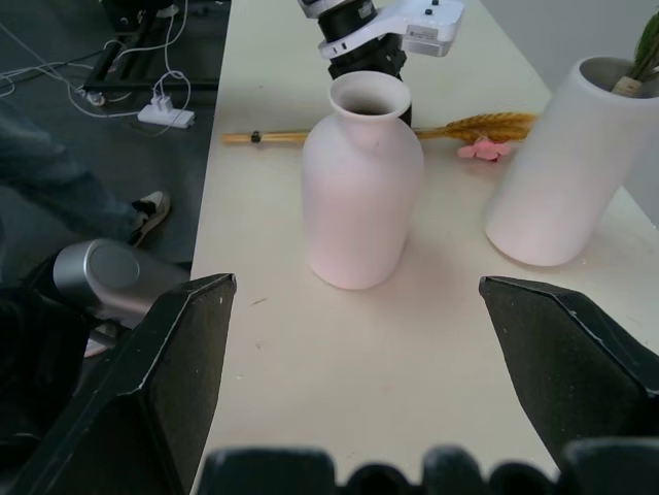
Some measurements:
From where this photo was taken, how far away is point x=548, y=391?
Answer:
0.076 meters
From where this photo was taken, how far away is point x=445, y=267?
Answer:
0.328 meters
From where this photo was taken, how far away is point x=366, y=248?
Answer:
0.265 meters
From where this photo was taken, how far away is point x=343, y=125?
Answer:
0.224 meters
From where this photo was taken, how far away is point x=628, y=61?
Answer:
0.247 meters
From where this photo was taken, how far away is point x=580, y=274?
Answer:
0.331 meters
